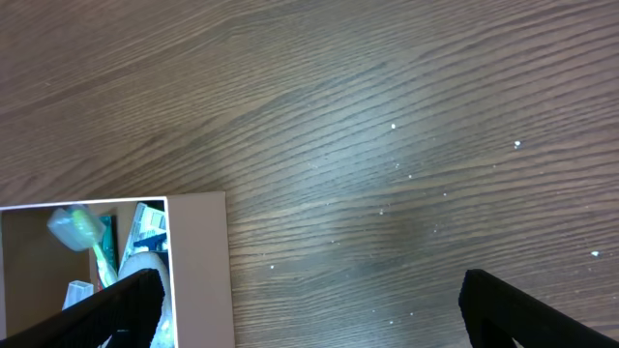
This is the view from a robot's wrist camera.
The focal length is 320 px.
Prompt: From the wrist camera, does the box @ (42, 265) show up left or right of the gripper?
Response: left

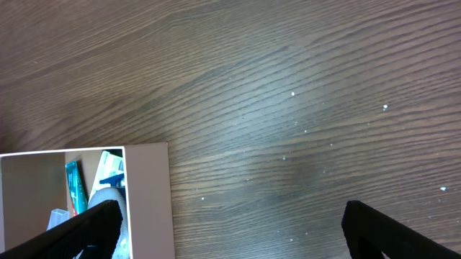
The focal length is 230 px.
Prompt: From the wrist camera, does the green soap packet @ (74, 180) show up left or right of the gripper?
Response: left

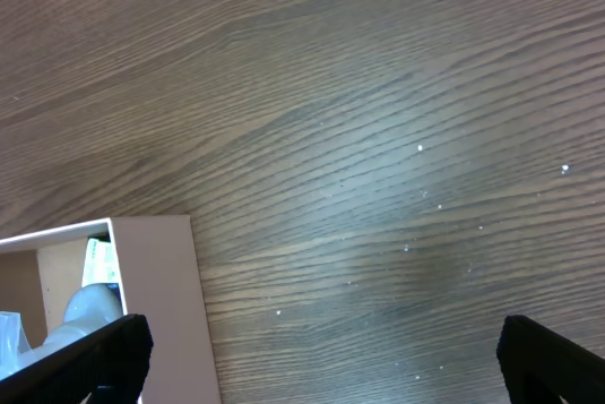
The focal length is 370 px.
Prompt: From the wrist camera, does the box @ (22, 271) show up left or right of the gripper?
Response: left

